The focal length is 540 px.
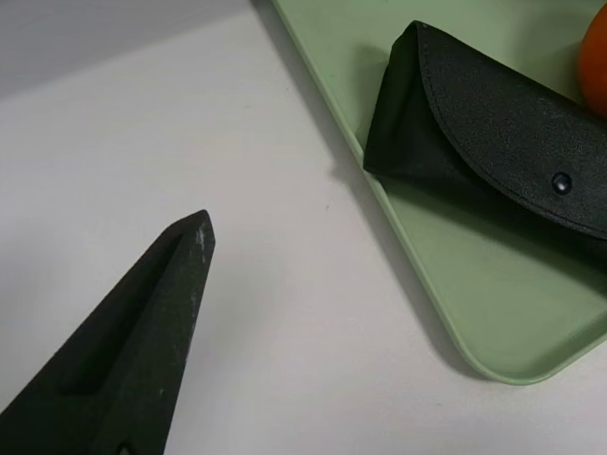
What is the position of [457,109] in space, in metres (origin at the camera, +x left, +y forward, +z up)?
(-0.067, 0.227, 0.051)

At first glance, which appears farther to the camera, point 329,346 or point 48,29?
point 48,29

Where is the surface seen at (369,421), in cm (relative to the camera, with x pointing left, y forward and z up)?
(-3.0, 23.6, -8.7)

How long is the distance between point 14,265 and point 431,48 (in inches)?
7.84

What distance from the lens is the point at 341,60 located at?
27.1cm

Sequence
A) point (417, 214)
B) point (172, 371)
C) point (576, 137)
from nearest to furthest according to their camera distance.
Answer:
point (172, 371) → point (576, 137) → point (417, 214)

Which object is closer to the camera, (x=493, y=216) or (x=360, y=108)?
(x=493, y=216)

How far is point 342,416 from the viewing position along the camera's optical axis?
23.6 centimetres

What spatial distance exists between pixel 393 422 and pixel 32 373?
0.501ft

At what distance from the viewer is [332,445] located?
0.764 ft

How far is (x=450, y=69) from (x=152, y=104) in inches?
5.37

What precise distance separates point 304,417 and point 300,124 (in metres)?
0.136

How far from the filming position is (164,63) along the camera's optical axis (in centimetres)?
26.6

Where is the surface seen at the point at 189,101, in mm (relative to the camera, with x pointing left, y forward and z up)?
(52, 263, 59)

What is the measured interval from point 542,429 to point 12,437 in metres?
0.238

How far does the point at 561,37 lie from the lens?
28.6 cm

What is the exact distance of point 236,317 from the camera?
24.2 cm

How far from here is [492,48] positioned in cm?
28.0

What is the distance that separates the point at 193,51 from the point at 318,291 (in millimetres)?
129

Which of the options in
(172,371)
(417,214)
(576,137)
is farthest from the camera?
(417,214)

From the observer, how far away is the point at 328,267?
250 mm

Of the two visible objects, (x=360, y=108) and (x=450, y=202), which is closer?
(x=450, y=202)

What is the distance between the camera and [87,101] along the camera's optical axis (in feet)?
0.847
